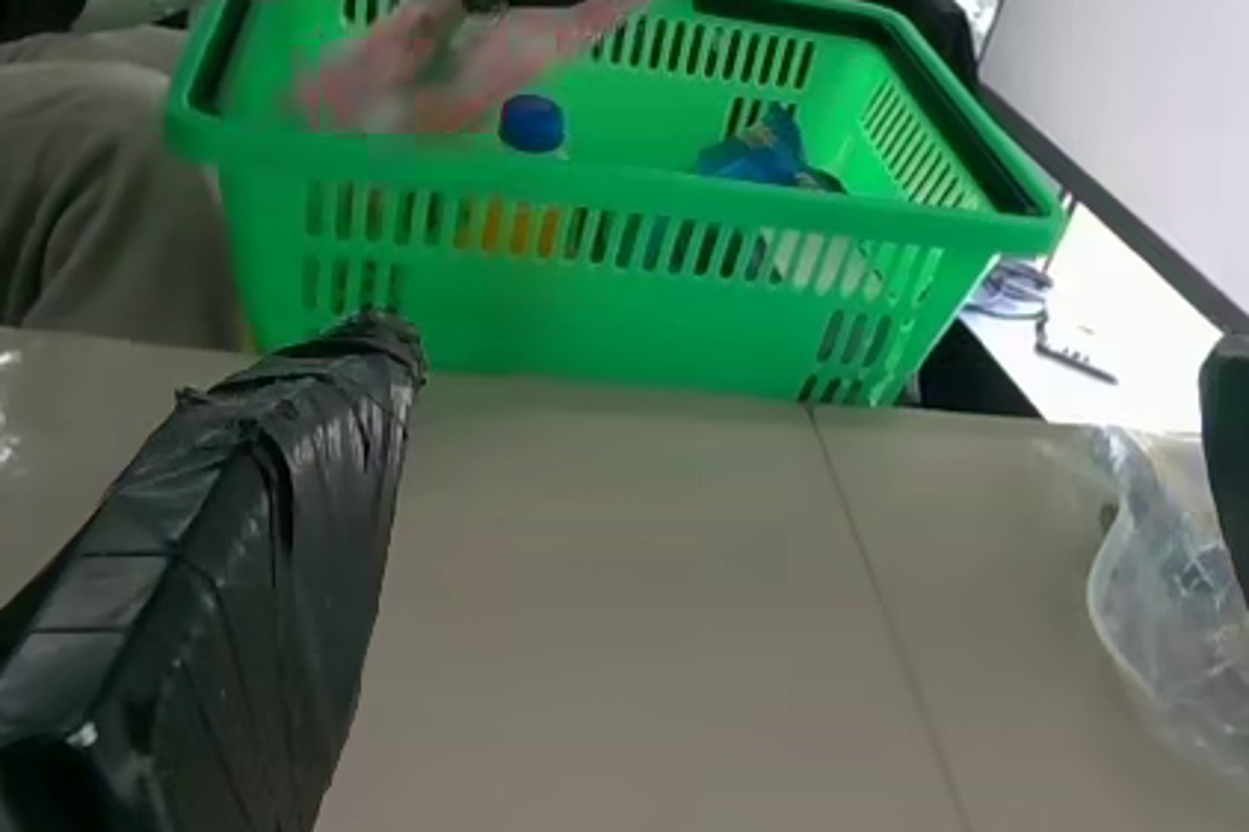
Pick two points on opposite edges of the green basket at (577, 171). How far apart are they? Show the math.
Real span ≈ 39.3 cm
Opposite edges: (166, 134), (1065, 216)
Apparent span = √((1065 − 166)² + (216 − 134)²) = 903 px
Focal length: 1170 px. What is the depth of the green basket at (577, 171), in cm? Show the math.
Distance = focal length × real span ÷ apparent span = 1170 × 39.3 ÷ 903 = 50.9 cm
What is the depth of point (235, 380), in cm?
8.0
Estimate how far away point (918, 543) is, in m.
0.52
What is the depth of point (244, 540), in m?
0.07
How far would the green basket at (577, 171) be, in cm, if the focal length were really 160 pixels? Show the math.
Distance = focal length × real span ÷ apparent span = 160 × 39.3 ÷ 903 = 7.0 cm
